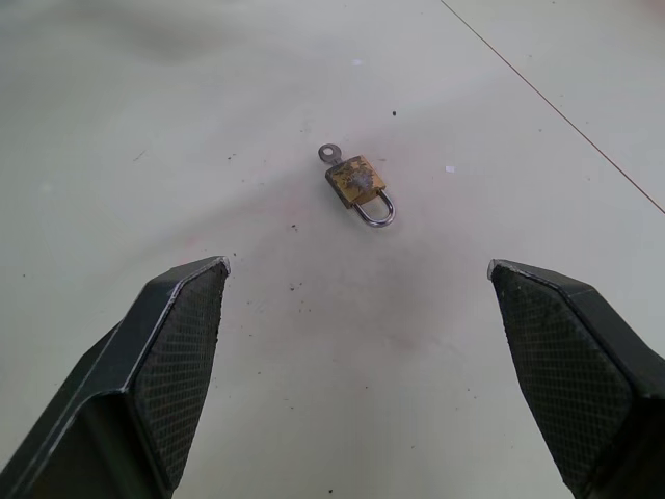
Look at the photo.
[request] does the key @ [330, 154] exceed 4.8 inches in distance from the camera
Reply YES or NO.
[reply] YES
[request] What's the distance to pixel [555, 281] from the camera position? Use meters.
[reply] 0.078 meters
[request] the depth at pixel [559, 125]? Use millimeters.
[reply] 260 millimeters
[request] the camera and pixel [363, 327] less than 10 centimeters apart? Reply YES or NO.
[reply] NO
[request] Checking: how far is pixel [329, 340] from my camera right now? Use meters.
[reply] 0.171 meters
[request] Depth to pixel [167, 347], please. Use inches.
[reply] 2.6 inches
